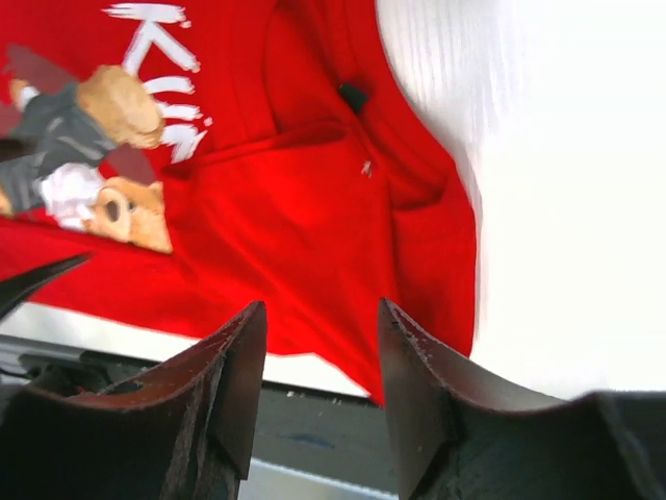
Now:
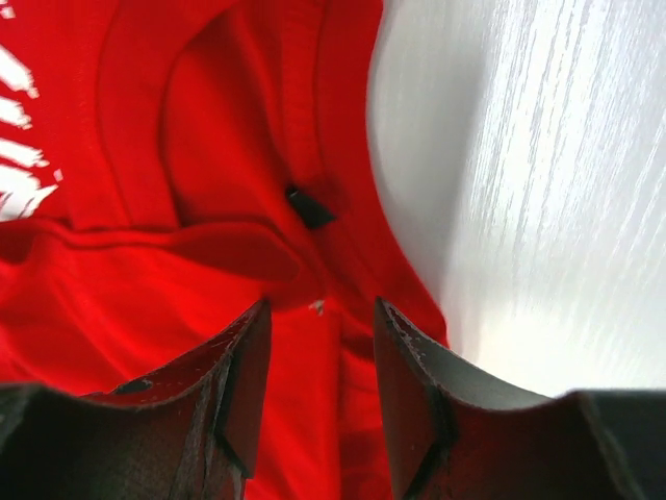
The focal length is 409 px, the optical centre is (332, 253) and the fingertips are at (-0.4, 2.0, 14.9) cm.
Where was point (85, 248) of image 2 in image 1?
[222, 160]
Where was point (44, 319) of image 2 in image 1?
[199, 226]
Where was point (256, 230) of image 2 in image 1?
[325, 125]
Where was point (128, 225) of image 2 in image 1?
[247, 139]
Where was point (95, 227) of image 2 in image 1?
[228, 145]
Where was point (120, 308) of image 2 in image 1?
[244, 204]
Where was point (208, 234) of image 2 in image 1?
[294, 135]
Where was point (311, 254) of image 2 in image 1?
[355, 131]
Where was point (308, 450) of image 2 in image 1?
[374, 300]
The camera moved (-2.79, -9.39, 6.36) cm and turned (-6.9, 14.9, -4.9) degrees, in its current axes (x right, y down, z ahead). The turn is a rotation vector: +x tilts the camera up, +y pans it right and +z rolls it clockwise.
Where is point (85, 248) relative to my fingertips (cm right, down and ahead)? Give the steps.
Match in image 1: (222, 160)
Lens distortion: small
Corrected for the turn = (222, 160) rotated by (6.9, -14.9, 4.9) degrees = (101, 76)
Parallax in y = 76 - 248 = -172 px
Pixels from centre = 76 - 253 = -177 px
Depth = (focal length * move down - pixels from centre * move ahead) / parallax = (409 * (-9.39) - (-177) * 6.36) / (-172) = (-3840.51 - (-1125.72)) / (-172) = -2714.79 / (-172) = 15.8 cm
Right of the camera ≈ -9.7 cm
Down from the camera ≈ -0.2 cm
Offset = (right, down, depth) - fingertips = (-9.7, -0.2, 15.8) - (-0.4, 2.0, 14.9) = (-9.3, -2.2, 0.9) cm
Is that point where the fingertips would close? no
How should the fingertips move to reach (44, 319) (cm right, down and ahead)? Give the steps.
Match in image 1: (199, 226)
Lens distortion: small
Corrected for the turn = (199, 226) rotated by (6.9, -14.9, 4.9) degrees = (69, 151)
Parallax in y = 151 - 319 = -168 px
Pixels from centre = 151 - 253 = -102 px
Depth = (focal length * move down - pixels from centre * move ahead) / parallax = (409 * (-9.39) - (-102) * 6.36) / (-168) = (-3840.51 - (-648.72)) / (-168) = -3191.79 / (-168) = 19.0 cm
Right of the camera ≈ -13.6 cm
Down from the camera ≈ 3.1 cm
Offset = (right, down, depth) - fingertips = (-13.6, 3.1, 19.0) - (-0.4, 2.0, 14.9) = (-13.2, 1.1, 4.1) cm
Is that point where the fingertips would close? no
